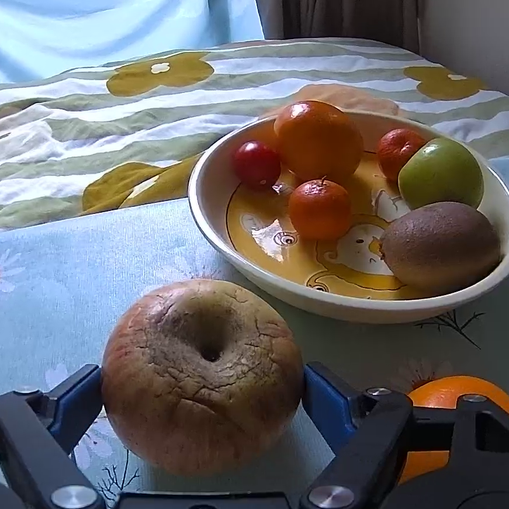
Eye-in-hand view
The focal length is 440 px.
Operator: Fingers open to 8 centimeters. Is the wrinkled brown apple narrow enough for them? Return a boolean.
Robot: true
Operator: With the wrinkled brown apple as the destination, does the kiwi travel closer to the camera or farther from the camera?
Robot: closer
Operator: the move from the kiwi at (438, 249) to the bowl at (211, 188) in camera left/right, up/down, forward/back? No need to be exact.
Robot: 11 centimeters left, then 4 centimeters up, then 7 centimeters forward
Operator: The wrinkled brown apple stays put; if you carried the kiwi there, would you move it right or left across the image?
Robot: left
